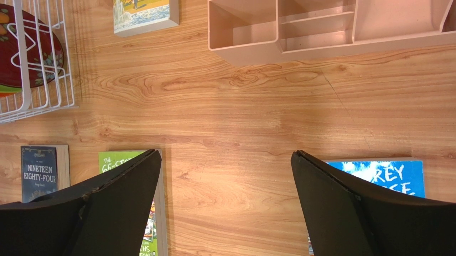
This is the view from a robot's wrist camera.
What forward advance puts the fingertips level with the peach organizer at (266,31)? 24.4 centimeters
What forward advance puts the fingertips level with the rack at (29,101)? 19.1 centimeters
left or right of the jaws: the peach organizer Right
How far left or right of the fingertips is the rack at (29,101)? 32.6 centimeters to the left
